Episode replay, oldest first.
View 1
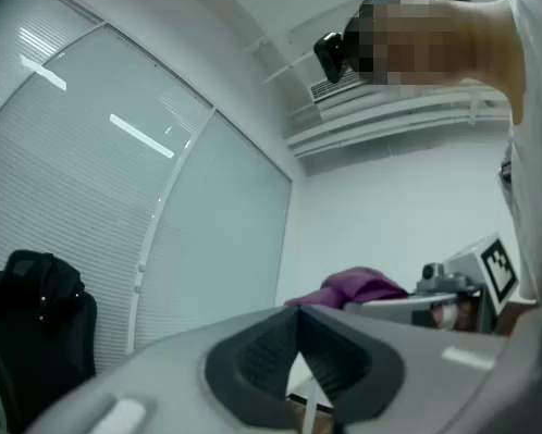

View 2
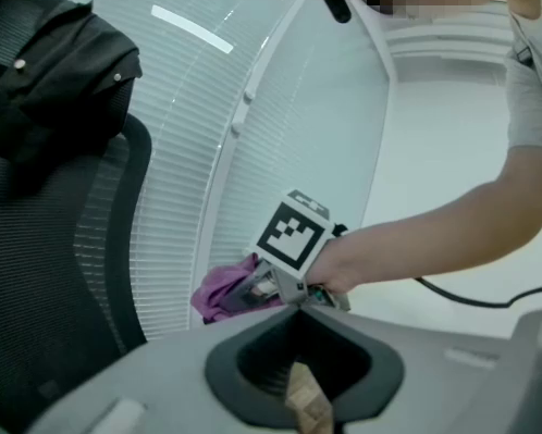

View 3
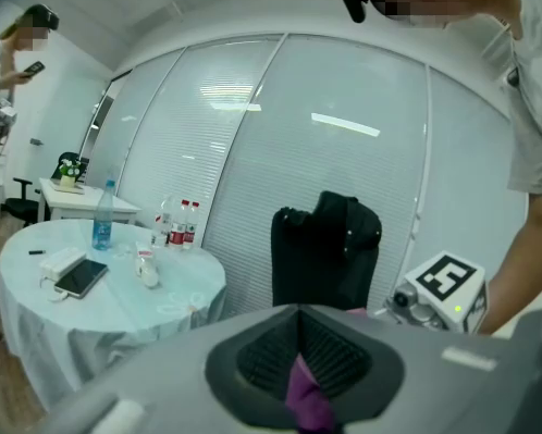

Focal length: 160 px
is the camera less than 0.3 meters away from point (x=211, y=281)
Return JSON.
{"estimate": false}

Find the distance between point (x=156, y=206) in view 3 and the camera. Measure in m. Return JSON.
{"estimate_m": 1.09}

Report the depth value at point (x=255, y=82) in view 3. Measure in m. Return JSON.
{"estimate_m": 0.97}

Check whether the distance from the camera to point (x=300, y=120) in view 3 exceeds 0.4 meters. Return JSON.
{"estimate": true}

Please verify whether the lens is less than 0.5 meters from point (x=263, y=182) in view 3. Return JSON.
{"estimate": false}

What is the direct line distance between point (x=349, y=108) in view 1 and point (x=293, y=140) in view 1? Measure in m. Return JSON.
{"estimate_m": 0.72}

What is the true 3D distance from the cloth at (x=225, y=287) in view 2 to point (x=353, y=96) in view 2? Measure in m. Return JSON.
{"estimate_m": 1.13}

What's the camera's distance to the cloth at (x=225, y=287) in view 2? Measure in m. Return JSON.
{"estimate_m": 0.21}

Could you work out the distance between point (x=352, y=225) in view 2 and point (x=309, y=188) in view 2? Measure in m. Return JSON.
{"estimate_m": 0.59}

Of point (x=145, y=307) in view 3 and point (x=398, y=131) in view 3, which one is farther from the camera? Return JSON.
{"estimate": "point (x=398, y=131) in view 3"}

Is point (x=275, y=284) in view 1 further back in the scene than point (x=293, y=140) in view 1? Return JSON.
{"estimate": false}

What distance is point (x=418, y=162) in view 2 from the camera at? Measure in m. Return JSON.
{"estimate_m": 0.99}

